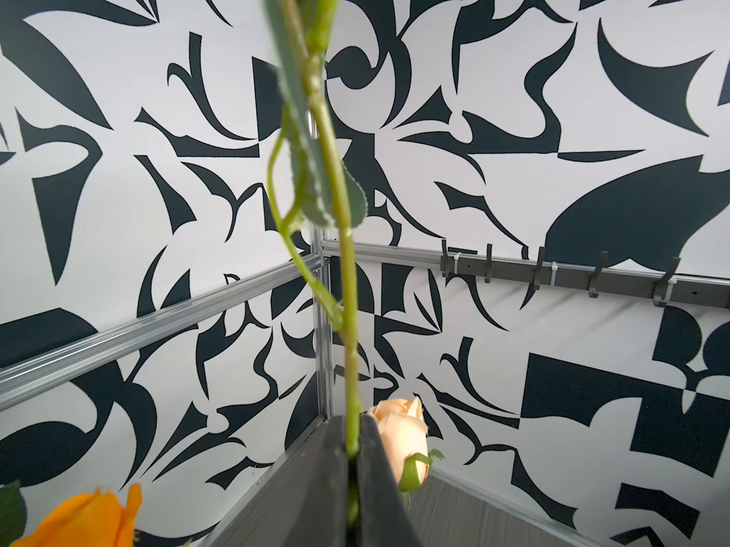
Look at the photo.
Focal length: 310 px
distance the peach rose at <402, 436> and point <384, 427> 13 millimetres
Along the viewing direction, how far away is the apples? not in view
